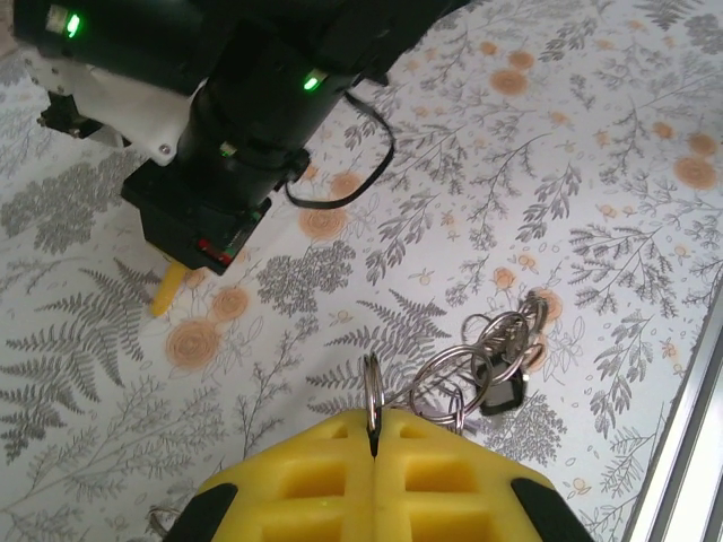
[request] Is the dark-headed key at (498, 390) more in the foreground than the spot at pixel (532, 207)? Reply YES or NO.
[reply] YES
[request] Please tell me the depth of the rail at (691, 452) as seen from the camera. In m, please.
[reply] 0.309 m
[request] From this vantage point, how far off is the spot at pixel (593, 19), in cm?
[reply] 52.0 cm
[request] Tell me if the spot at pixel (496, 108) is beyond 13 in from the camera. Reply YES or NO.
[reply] YES
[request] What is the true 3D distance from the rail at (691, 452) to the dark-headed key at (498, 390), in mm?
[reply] 143 mm
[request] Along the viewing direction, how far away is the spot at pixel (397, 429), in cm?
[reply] 8.2 cm
